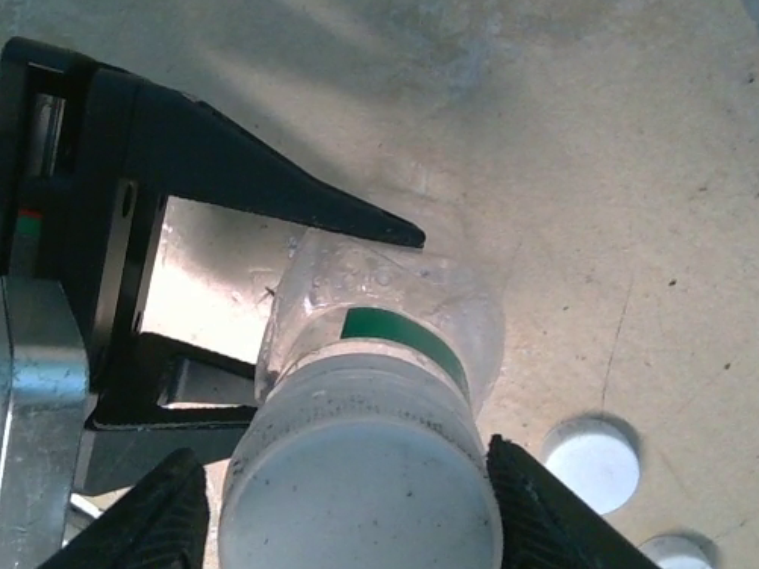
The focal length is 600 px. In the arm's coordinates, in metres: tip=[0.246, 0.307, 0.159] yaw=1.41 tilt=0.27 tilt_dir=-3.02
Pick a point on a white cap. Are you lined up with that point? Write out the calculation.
White cap: at (358, 536)
Going straight down, the gripper lands at: (345, 477)
Error right in the picture ≈ 0.003 m
Error up in the picture ≈ -0.001 m
Picture right, in the arm's axes = (cos(yaw), sin(yaw)) = (cos(1.41), sin(1.41)) = (0.160, 0.987)
Picture up, in the arm's axes = (-sin(yaw), cos(yaw)) = (-0.987, 0.160)
Move = error right · picture right + error up · picture up = 0.003 · (0.160, 0.987) + (-0.001) · (-0.987, 0.160) = (0.001, 0.003) m
Target = tip + move = (0.246, 0.307) + (0.001, 0.003) = (0.247, 0.310) m
Distance to move = √(0.001² + 0.003²) = 0.003 m
Lined up (within 0.02 m)? 0.003 < 0.02, so yes
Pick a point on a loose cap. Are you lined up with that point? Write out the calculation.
Loose cap: at (591, 460)
Going straight down, the gripper lands at: (345, 477)
Error right in the picture ≈ 0.090 m
Error up in the picture ≈ -0.079 m, after correcting for the viewing angle (in raw pixels, the point is above the landing spot)
Picture right, in the arm's axes = (cos(yaw), sin(yaw)) = (cos(1.41), sin(1.41)) = (0.160, 0.987)
Picture up, in the arm's axes = (-sin(yaw), cos(yaw)) = (-0.987, 0.160)
Move = error right · picture right + error up · picture up = 0.090 · (0.160, 0.987) + (-0.079) · (-0.987, 0.160) = (0.092, 0.076) m
Target = tip + move = (0.246, 0.307) + (0.092, 0.076) = (0.338, 0.383) m
Distance to move = √(0.092² + 0.076²) = 0.119 m
Lined up (within 0.02 m)? 0.119 ≥ 0.02, so no
